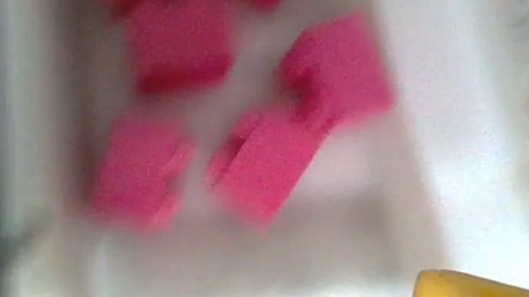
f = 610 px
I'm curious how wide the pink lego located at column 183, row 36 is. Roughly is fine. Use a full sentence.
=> The breadth of the pink lego located at column 183, row 36 is about 3 centimetres.
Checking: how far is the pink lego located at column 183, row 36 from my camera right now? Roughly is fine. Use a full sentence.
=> The estimated depth of the pink lego located at column 183, row 36 from the camera is 19 centimetres.
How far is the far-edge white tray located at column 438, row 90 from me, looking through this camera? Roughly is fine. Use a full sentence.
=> The depth of the far-edge white tray located at column 438, row 90 is 16 centimetres.
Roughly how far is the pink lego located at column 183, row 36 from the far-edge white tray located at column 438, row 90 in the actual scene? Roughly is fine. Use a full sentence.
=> As the crow flies, the pink lego located at column 183, row 36 to the far-edge white tray located at column 438, row 90 is 8 centimetres.
